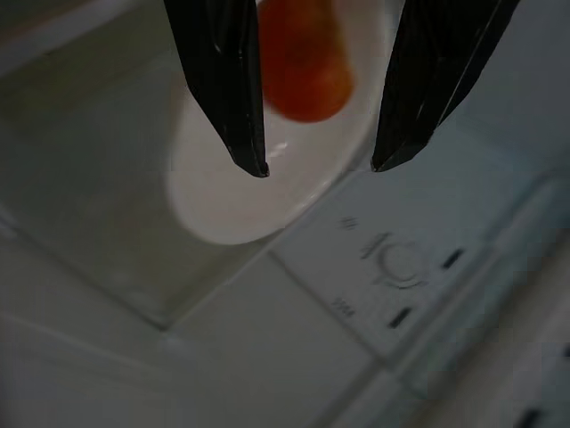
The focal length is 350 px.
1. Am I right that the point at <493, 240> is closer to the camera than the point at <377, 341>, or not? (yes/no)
No.
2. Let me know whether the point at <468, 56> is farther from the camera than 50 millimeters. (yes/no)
Yes.
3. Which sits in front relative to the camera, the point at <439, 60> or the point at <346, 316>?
I'd say the point at <439, 60>.
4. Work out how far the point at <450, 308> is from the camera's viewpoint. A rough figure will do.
Somewhere near 328 millimeters.
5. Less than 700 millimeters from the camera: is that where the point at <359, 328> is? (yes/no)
Yes.
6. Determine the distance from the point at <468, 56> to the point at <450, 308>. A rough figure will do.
Roughly 310 millimeters.
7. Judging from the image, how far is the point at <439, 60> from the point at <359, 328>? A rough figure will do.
Roughly 287 millimeters in a straight line.
